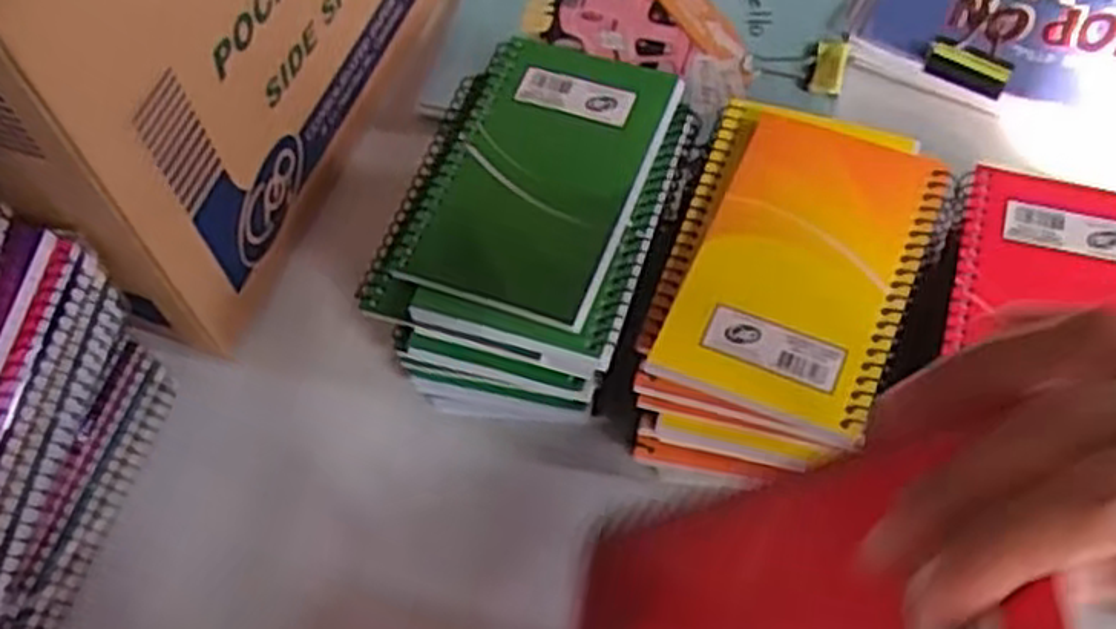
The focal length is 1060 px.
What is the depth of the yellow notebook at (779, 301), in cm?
41.6
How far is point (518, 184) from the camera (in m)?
0.434
